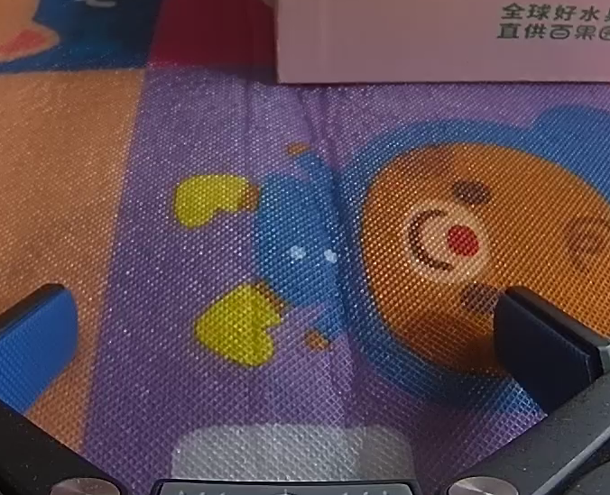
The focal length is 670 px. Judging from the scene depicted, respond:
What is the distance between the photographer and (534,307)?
124mm

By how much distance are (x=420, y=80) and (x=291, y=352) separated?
0.384 ft

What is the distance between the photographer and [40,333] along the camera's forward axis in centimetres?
12.4

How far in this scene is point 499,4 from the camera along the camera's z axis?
0.20 m

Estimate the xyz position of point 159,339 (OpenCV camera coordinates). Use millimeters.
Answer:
(-33, 22, 153)

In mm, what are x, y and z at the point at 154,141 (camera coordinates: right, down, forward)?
(-46, -32, 202)

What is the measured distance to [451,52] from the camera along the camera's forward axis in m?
0.22

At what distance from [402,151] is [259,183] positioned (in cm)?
4.5

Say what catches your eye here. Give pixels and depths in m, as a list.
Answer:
- pink cardboard box [524, 17]: 0.207 m
- colourful cartoon mat [9, 100]: 0.216 m

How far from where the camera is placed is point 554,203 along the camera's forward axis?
0.19 m

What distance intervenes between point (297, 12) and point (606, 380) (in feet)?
0.51

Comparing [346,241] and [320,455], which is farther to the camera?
[346,241]

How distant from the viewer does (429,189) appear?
19.1 centimetres

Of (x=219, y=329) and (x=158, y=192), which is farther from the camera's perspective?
(x=158, y=192)

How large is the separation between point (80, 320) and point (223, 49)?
127mm

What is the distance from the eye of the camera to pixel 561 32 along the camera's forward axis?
212 mm

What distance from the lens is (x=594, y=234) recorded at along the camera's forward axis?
0.585 ft

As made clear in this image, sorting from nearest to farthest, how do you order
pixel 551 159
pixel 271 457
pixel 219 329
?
1. pixel 271 457
2. pixel 219 329
3. pixel 551 159
